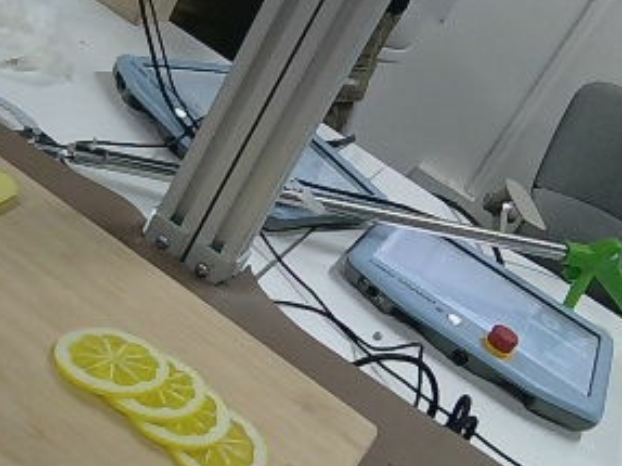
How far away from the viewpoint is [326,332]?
90.8 centimetres

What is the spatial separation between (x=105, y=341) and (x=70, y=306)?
3.4 cm

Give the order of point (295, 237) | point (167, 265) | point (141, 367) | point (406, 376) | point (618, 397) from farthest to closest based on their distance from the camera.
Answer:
1. point (618, 397)
2. point (295, 237)
3. point (406, 376)
4. point (167, 265)
5. point (141, 367)

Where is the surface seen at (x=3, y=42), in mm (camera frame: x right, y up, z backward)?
(-316, 196, -1043)

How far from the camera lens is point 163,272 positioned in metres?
0.625

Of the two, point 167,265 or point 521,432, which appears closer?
point 167,265

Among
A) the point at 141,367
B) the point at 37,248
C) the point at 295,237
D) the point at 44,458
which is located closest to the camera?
the point at 44,458

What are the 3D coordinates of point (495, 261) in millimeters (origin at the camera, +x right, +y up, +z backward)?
(221, -34, -1202)

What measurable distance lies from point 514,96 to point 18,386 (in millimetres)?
2165

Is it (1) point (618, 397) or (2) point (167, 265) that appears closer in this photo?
(2) point (167, 265)

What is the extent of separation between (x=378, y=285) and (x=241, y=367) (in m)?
0.420

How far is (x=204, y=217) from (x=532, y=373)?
459mm

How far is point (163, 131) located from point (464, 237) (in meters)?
0.355

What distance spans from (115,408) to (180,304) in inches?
4.62

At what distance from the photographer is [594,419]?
3.182ft

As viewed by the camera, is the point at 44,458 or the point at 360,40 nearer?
the point at 44,458

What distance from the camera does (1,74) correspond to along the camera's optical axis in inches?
39.93

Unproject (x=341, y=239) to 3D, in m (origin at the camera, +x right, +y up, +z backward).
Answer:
(0.033, -0.007, -1.088)

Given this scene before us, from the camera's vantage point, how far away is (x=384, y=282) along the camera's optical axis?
99.1 centimetres

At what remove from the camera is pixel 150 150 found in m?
1.039

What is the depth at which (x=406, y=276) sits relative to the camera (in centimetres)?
102.7

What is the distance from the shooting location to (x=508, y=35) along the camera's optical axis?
2.459 m

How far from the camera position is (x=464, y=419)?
73.9 cm
